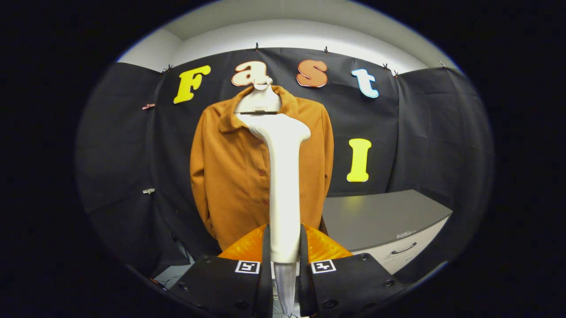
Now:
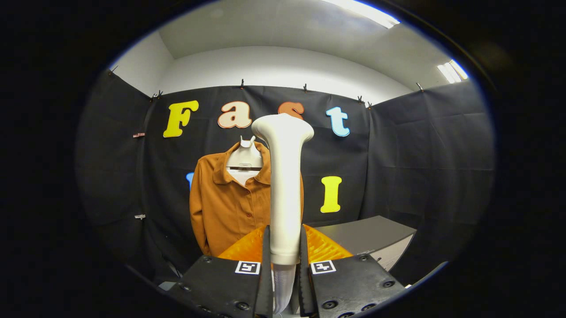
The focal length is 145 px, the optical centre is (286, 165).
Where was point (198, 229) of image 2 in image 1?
[199, 195]
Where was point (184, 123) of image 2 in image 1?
[195, 87]
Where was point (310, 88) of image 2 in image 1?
[331, 51]
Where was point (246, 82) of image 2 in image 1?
[261, 45]
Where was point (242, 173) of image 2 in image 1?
[255, 117]
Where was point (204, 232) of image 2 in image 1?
[206, 199]
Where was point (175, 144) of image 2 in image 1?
[186, 108]
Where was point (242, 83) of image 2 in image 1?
[257, 46]
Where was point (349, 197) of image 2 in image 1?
[379, 165]
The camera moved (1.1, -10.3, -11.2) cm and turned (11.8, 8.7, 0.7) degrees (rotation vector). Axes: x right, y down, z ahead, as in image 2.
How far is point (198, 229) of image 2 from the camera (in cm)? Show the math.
Same point in image 1: (199, 195)
Lens distortion: too large to triangulate
Estimated depth ~ 42.7 cm
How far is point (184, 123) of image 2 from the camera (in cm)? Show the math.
Same point in image 1: (195, 87)
Lens distortion: too large to triangulate
Estimated depth ~ 80.4 cm
